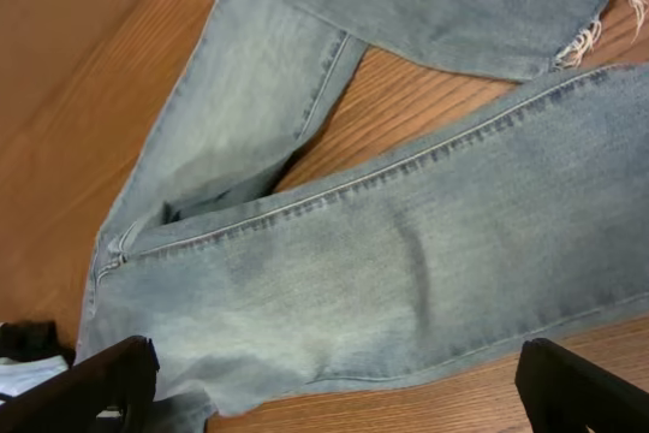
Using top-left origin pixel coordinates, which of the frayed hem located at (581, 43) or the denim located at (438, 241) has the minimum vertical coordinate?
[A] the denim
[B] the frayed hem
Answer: B
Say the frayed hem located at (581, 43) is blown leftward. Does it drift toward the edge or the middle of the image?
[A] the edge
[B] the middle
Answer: B
